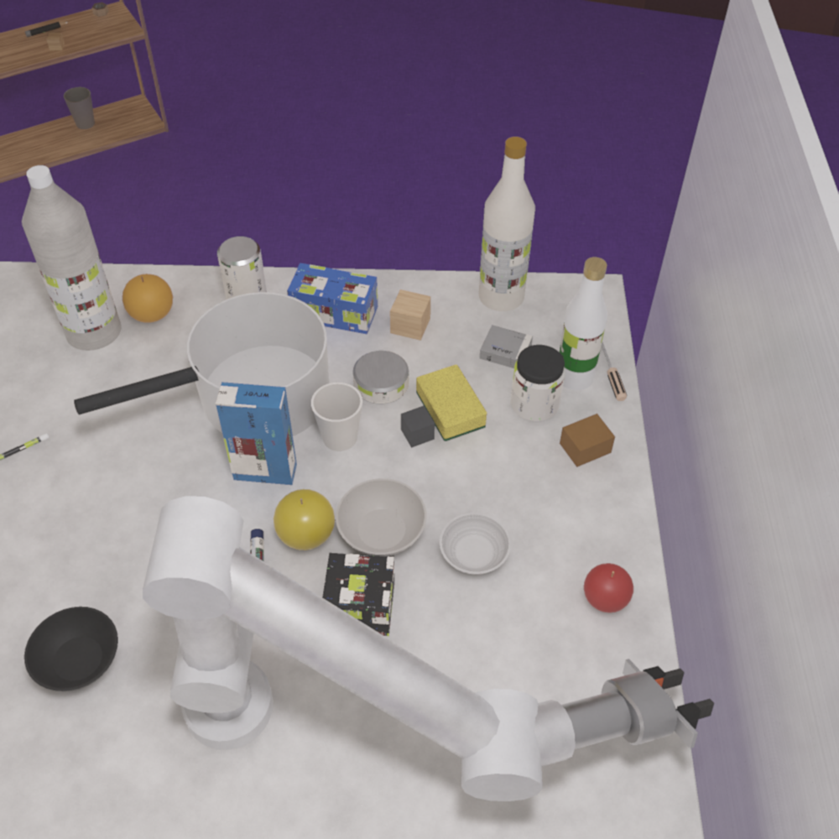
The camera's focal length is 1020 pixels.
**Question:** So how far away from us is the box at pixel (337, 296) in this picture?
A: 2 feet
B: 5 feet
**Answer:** B

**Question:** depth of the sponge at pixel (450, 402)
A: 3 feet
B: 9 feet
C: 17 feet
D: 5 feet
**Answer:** D

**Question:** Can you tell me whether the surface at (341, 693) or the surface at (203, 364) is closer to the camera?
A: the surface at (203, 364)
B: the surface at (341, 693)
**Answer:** B

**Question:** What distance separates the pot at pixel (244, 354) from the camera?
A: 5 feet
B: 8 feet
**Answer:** A

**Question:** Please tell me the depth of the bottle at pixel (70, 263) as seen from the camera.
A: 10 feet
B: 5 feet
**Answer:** B

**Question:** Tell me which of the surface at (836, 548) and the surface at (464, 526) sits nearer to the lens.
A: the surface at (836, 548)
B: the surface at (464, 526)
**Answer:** A

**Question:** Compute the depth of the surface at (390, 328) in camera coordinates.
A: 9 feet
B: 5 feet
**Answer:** B

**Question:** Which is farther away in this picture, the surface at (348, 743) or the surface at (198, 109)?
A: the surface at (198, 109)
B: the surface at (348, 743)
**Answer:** A

